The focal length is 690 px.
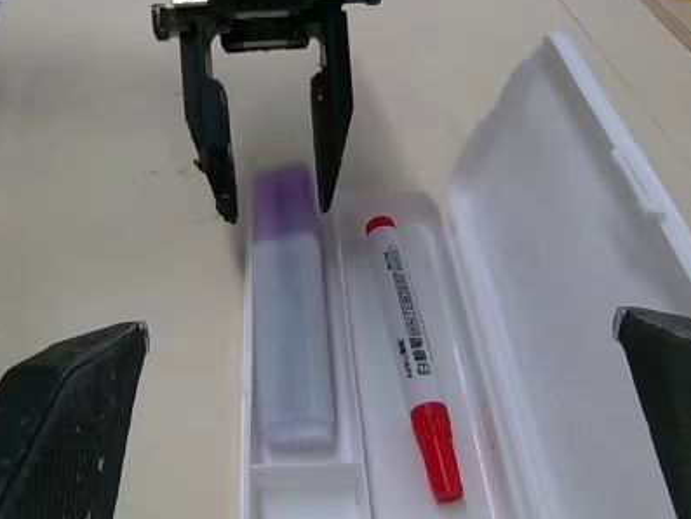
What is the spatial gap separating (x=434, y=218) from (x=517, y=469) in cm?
12.9

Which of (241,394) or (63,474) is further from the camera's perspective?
(241,394)

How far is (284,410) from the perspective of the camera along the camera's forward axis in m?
0.250

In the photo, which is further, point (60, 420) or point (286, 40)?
point (286, 40)

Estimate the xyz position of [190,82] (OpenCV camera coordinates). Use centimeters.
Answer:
(-5.9, -6.7, 26.0)

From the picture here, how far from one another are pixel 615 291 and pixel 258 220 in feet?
0.516

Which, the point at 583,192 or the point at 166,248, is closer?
the point at 583,192

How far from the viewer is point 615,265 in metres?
0.211

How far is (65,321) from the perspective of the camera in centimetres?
27.4

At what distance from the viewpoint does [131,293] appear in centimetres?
28.5

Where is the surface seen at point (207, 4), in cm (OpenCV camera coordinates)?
(-4.9, -9.1, 24.5)

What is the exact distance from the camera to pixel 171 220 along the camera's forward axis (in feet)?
1.038

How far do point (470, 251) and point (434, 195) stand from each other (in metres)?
0.050

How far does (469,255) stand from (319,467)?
118 millimetres

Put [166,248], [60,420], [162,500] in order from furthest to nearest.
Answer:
[166,248], [162,500], [60,420]

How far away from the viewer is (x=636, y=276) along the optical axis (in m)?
0.201

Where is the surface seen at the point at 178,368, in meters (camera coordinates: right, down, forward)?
(-0.064, 0.042, 0.261)

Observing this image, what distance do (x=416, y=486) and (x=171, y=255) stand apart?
144 millimetres

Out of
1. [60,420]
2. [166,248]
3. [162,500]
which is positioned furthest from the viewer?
[166,248]

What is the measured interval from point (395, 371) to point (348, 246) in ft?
0.224

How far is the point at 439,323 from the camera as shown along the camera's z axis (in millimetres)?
285

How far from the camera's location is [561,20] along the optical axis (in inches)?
19.51

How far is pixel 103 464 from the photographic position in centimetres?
8.2
